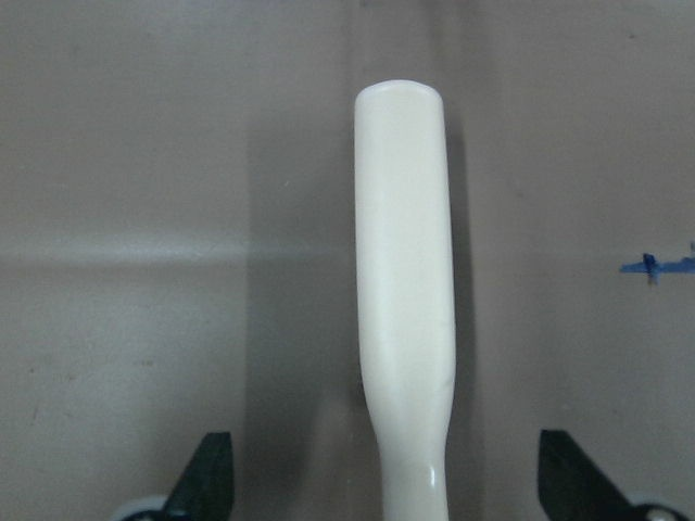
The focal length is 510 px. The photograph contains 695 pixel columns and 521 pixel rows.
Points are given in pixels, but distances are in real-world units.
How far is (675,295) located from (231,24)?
0.252 metres

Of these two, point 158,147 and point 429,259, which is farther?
point 158,147

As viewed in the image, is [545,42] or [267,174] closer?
[267,174]

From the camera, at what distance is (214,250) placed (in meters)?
0.232

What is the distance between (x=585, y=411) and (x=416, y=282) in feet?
0.339

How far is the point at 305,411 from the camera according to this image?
220 mm

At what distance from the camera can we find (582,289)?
0.236 m

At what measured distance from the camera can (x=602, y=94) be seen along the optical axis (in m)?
0.257

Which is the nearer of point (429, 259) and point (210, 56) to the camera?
point (429, 259)

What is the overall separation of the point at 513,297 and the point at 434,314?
2.36 inches

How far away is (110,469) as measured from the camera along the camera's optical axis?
215 mm

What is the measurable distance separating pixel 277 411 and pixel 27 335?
0.115m

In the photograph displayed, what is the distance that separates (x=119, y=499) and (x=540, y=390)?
186mm

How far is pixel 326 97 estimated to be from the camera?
247 mm

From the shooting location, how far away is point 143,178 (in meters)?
0.237

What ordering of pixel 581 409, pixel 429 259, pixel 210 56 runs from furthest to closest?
pixel 210 56, pixel 581 409, pixel 429 259

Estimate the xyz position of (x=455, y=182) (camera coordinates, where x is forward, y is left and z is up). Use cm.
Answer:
(24.1, -4.7, 3.7)

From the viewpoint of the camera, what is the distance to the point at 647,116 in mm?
256

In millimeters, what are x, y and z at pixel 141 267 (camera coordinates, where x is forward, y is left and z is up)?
(230, 97, -3)

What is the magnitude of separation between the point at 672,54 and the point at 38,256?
1.072ft

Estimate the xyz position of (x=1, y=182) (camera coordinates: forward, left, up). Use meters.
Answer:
(0.234, 0.164, 0.036)

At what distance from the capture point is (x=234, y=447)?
0.217 metres

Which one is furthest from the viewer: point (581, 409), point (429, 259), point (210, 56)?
point (210, 56)
